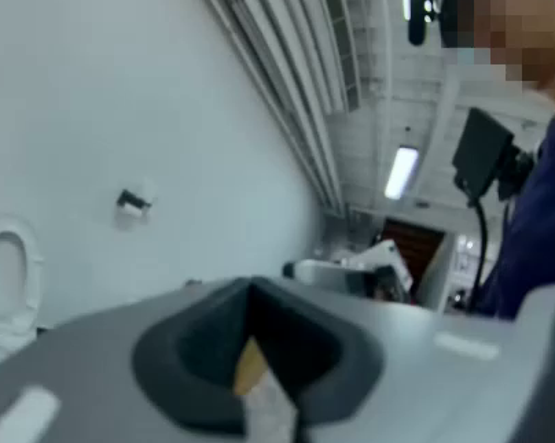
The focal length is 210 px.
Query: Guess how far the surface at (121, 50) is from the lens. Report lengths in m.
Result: 0.640 meters
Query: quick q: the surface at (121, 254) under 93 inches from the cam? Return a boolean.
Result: true
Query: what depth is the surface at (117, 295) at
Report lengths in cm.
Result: 113.3 centimeters
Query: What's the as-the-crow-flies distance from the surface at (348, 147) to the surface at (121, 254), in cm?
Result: 281.5 centimeters
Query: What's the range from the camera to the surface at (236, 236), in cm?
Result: 210.1 centimeters
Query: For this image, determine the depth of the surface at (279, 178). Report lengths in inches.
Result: 98.6 inches
